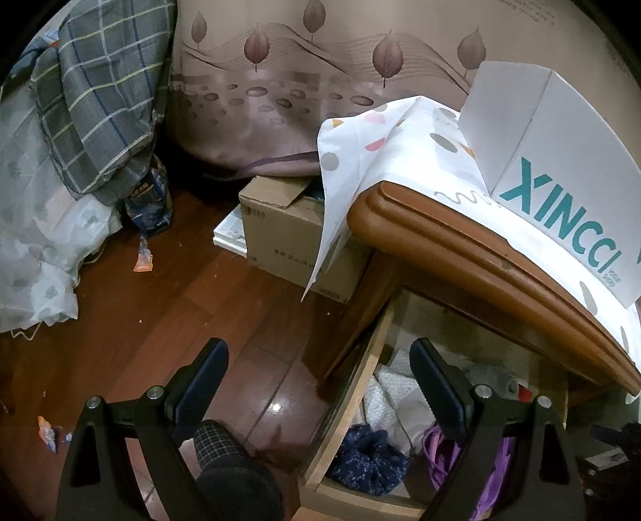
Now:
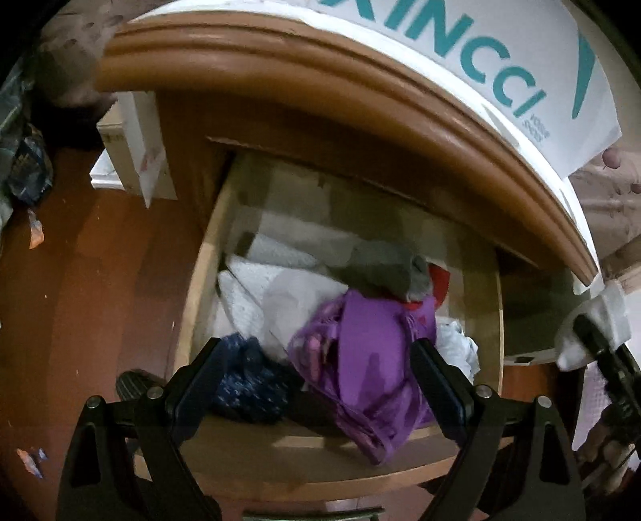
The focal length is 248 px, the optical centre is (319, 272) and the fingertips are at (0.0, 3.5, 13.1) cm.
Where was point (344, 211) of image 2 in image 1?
[456, 334]
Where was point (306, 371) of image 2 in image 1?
[429, 458]
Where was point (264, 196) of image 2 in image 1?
[403, 316]
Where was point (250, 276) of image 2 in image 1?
[395, 384]
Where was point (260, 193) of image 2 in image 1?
[401, 313]
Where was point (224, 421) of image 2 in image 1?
[344, 489]
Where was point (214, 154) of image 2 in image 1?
[390, 290]
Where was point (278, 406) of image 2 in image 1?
[393, 483]
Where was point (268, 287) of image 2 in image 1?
[407, 395]
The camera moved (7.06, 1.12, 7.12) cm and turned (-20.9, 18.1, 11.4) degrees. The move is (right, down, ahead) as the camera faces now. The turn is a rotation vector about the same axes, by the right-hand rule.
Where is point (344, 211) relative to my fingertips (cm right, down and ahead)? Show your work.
In image 1: (456, 334)
Lens distortion: too large to triangulate
Depth ≈ 31.2 cm
Right of the camera = (x - centre x) · depth / focal length = (344 - 319) · 31.2 / 248 = 3.1 cm
Down from the camera = (y - centre y) · depth / focal length = (211 - 272) · 31.2 / 248 = -7.7 cm
From the fingertips = (right, down, depth) - fingertips = (3.1, -7.7, 31.2) - (0.0, 3.5, 13.1) = (3.1, -11.2, 18.1) cm
Would the fingertips close on that exact spot? no
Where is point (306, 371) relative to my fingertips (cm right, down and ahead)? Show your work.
In image 1: (429, 458)
Lens distortion: too large to triangulate
Depth ≈ 16.0 cm
Right of the camera ≈ -0.9 cm
Down from the camera ≈ 6.8 cm
From the fingertips = (right, down, depth) - fingertips = (-0.9, 6.8, 16.0) - (0.0, 3.5, 13.1) = (-0.9, 3.3, 2.9) cm
Would the fingertips close on that exact spot? no
